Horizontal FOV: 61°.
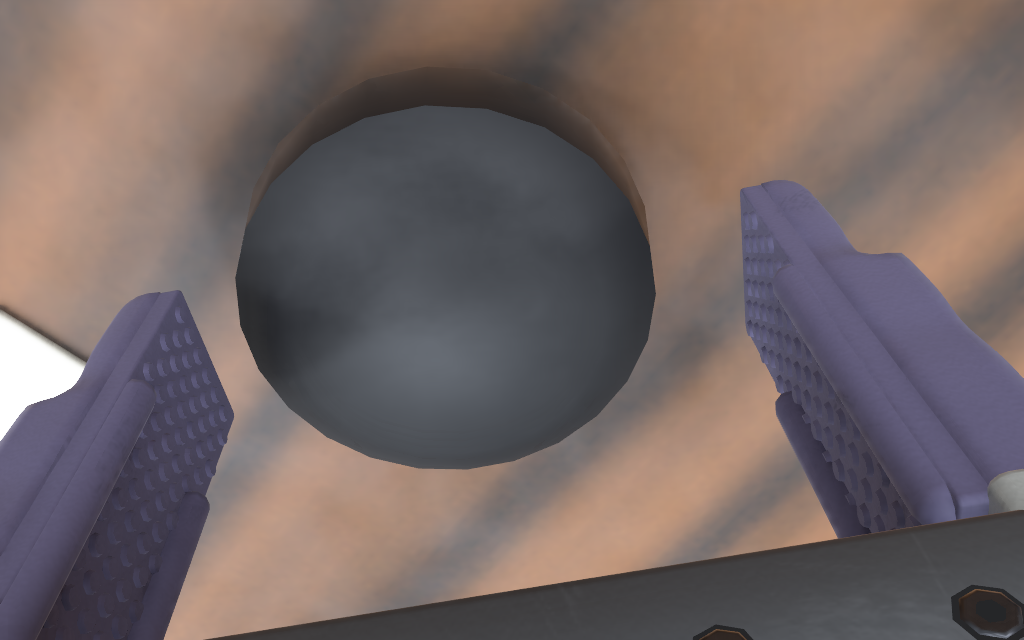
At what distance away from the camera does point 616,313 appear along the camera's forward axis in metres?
0.154

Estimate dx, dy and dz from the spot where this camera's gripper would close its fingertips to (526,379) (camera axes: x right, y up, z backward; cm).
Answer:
(1.0, -1.3, -0.6)

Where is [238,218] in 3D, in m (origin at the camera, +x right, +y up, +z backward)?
(-0.056, 0.021, -0.178)

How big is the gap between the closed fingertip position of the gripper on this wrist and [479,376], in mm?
13

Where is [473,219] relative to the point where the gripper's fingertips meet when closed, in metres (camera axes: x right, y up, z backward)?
(0.001, 0.014, 0.011)

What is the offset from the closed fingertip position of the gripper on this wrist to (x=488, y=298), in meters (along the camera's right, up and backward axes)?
(0.003, 0.002, 0.003)

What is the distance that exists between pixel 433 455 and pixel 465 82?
0.230ft

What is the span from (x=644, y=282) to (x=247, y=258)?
0.070m

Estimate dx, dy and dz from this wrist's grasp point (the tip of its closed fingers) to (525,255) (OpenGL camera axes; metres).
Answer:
(0.009, 0.009, 0.007)

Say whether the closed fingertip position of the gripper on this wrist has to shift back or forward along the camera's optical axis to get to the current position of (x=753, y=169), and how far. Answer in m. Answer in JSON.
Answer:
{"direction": "forward", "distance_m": 0.024}

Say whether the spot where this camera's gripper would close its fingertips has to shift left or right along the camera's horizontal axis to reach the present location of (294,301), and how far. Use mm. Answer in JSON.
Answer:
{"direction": "left", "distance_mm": 30}

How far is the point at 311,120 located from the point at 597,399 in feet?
0.241

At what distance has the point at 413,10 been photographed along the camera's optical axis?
0.521 feet

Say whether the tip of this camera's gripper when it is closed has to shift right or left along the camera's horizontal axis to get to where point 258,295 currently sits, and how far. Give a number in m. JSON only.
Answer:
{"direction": "left", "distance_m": 0.037}

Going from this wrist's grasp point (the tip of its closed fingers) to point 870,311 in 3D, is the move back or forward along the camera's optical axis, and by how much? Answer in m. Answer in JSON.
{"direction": "back", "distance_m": 0.047}

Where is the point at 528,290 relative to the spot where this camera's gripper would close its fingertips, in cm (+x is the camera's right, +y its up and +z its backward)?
(1.0, 0.3, 0.4)

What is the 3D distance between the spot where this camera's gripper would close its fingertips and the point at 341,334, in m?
0.023

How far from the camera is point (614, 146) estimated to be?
17.4cm

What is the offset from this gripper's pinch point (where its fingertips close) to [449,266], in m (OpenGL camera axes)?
(-0.003, 0.007, 0.007)

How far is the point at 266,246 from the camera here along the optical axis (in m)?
0.147
